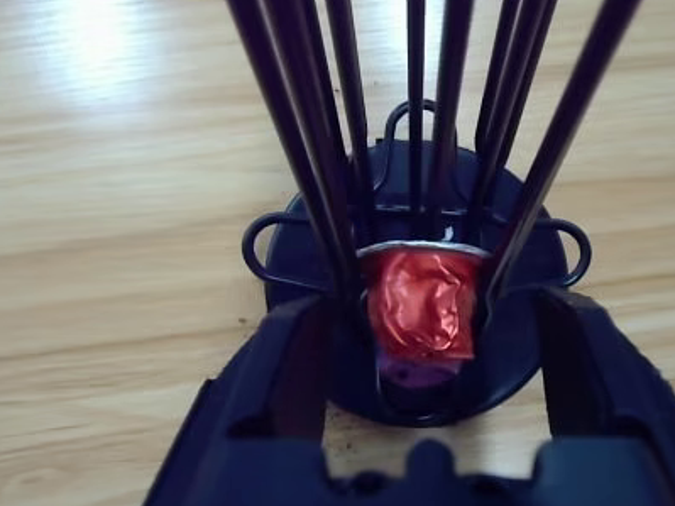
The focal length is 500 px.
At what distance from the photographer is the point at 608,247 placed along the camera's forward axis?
18.7 cm

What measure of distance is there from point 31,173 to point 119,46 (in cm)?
6.6

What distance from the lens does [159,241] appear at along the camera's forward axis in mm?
209

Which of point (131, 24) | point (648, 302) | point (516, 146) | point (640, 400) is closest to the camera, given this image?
point (640, 400)

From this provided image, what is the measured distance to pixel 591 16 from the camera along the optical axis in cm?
23.2

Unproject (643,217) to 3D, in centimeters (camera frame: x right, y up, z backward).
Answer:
(12.3, 1.6, -19.0)

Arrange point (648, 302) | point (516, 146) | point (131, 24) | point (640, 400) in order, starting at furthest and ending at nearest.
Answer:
point (131, 24), point (516, 146), point (648, 302), point (640, 400)

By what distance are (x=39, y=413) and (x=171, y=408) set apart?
4.5 cm

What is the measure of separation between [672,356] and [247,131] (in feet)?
0.624

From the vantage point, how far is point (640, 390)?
75 mm

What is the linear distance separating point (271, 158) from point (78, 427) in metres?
0.121

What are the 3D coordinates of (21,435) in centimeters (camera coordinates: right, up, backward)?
(-10.7, -6.3, -18.5)

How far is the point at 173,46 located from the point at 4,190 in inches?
3.53

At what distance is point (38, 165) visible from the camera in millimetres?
228

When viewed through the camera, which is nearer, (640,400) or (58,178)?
(640,400)

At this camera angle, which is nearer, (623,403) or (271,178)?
(623,403)

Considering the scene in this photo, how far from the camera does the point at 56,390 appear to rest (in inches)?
7.48

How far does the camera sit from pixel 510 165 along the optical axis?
205 mm

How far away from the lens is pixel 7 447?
184mm

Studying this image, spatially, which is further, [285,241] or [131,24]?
[131,24]

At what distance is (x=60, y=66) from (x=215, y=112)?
0.233 feet

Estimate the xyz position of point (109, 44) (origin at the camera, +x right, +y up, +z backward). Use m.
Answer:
(-0.095, 0.087, -0.248)

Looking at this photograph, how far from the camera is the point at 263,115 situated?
22.6cm
